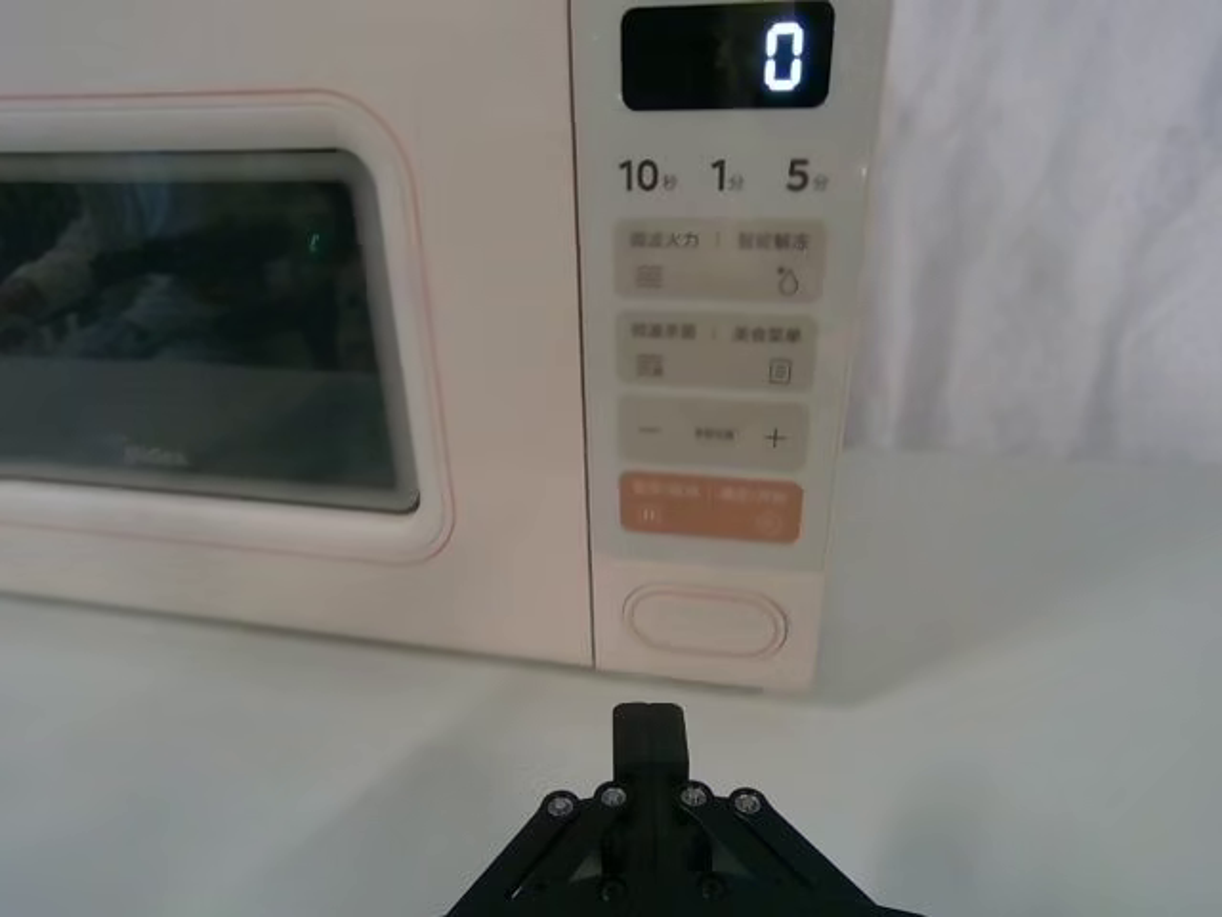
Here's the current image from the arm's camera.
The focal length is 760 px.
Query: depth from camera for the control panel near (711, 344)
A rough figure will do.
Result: 22 cm
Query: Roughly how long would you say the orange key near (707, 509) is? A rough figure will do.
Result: 6 cm
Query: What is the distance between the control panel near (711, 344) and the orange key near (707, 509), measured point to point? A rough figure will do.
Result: 6 cm
